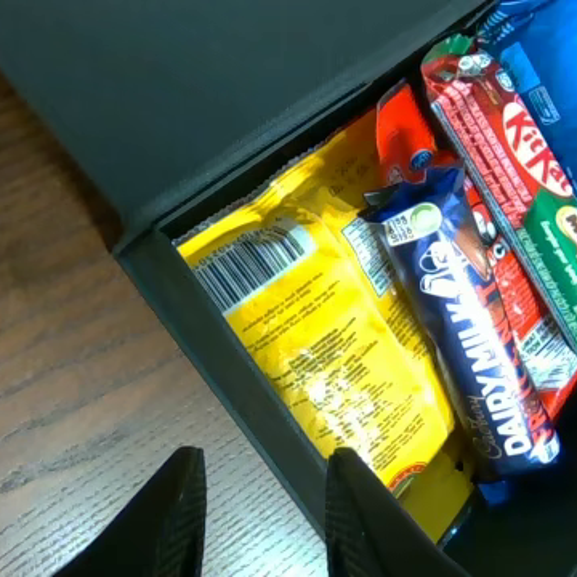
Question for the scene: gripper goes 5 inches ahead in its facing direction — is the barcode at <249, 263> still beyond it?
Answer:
no
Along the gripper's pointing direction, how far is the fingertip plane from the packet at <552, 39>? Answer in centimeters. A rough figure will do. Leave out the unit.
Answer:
13
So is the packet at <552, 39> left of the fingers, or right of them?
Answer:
right
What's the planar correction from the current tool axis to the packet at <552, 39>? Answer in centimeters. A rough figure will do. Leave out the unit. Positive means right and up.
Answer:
(10, 7)
